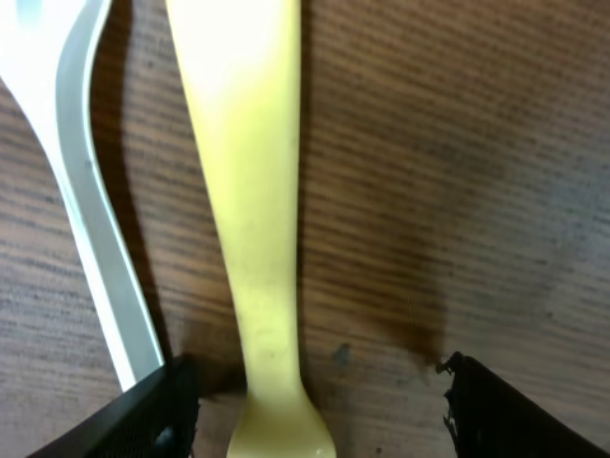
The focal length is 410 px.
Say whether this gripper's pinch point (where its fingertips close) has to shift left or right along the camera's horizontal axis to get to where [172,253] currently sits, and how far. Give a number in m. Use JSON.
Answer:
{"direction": "left", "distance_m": 0.033}

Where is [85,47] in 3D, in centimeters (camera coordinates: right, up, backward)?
(-3.8, 3.2, -7.4)

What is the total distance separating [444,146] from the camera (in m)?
0.086

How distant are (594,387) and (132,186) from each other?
130 millimetres

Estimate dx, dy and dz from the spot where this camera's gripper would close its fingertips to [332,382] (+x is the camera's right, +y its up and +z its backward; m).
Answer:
(0.003, -0.005, -0.009)

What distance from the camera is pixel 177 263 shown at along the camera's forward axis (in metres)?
0.092

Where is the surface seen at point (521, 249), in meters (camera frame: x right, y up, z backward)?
(0.052, -0.005, -0.095)

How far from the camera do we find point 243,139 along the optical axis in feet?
0.254

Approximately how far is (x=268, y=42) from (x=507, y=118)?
2.04 inches

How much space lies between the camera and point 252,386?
0.323 ft

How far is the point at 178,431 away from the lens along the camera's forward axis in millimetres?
86

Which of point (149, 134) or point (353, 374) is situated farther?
point (353, 374)

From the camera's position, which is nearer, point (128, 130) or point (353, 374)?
point (128, 130)

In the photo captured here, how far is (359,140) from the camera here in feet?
0.277

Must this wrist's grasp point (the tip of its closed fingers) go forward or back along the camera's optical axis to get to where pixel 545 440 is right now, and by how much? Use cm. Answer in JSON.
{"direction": "back", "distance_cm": 3.8}

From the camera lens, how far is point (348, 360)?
10.2cm

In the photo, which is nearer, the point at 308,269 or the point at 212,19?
the point at 212,19

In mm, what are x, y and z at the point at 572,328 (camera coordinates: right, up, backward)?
(70, -26, -103)

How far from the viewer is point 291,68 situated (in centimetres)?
7.5

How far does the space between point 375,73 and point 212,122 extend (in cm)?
3.3

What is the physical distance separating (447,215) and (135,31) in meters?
0.072

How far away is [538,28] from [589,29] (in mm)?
11

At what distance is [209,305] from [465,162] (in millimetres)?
65

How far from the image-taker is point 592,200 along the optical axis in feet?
0.302

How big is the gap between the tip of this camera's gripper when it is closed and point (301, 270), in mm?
25
